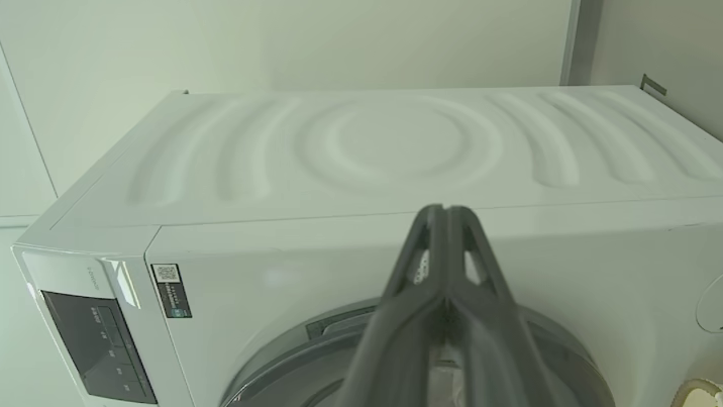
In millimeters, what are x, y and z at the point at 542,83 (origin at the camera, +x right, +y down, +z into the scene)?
(366, -245, 966)

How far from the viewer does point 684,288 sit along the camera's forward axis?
1.532 ft

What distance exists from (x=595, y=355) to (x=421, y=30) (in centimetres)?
65.0

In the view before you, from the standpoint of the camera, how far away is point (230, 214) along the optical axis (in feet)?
1.559

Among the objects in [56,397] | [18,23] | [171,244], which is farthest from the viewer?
[56,397]

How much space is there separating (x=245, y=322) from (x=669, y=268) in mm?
403

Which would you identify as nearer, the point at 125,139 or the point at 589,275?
the point at 589,275

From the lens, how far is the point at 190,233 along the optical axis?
0.454m

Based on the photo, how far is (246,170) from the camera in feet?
1.787

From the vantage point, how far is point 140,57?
94.9cm

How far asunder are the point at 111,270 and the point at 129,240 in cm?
2.7

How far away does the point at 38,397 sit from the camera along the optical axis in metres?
1.374

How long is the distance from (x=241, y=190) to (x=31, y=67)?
699 millimetres

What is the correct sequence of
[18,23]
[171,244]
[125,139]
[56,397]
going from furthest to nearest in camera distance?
[56,397], [18,23], [125,139], [171,244]

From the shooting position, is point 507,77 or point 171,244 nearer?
point 171,244

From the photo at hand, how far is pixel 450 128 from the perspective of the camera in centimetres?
63.3

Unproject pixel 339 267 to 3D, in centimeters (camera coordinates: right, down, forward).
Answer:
(-1.9, 5.4, 43.9)

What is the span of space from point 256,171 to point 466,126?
27.2cm

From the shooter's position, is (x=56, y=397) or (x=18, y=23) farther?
(x=56, y=397)

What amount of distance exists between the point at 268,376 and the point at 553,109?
513 millimetres

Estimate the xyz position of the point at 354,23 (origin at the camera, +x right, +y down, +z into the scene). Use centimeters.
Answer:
(-1.4, -33.4, 91.1)

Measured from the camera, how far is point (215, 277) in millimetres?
444

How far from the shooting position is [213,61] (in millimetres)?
952
